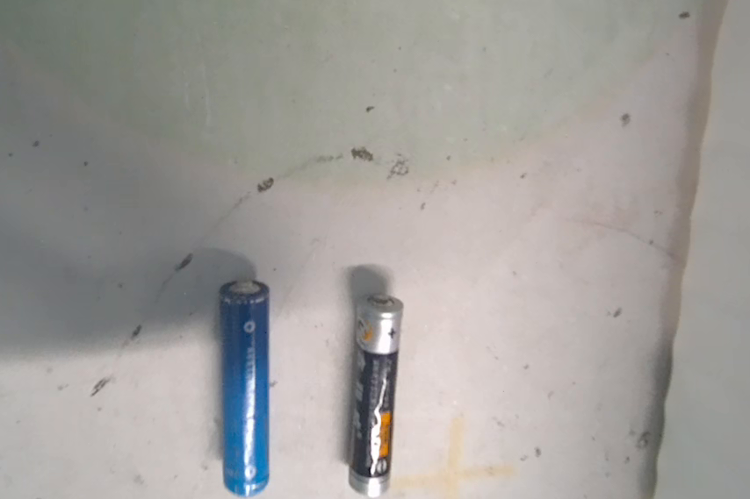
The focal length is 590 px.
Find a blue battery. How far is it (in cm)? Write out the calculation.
Position in the image: (245, 298)
Edges: (244, 280), (244, 495)
Apparent size = 495 − 280 = 215 px
Actual size ≈ 4.5 cm
Depth = focal length × actual size ÷ apparent size = 590 × 4.5 ÷ 215 = 12.3 cm
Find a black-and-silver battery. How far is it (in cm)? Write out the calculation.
Position in the image: (379, 310)
Edges: (366, 494), (380, 294)
Apparent size = √((380 − 366)² + (494 − 294)²) = 200 px
Actual size ≈ 4.4 cm
Depth = focal length × actual size ÷ apparent size = 590 × 4.4 ÷ 200 = 13.0 cm
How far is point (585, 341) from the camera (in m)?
0.145
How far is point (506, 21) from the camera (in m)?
0.123
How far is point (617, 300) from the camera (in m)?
0.144
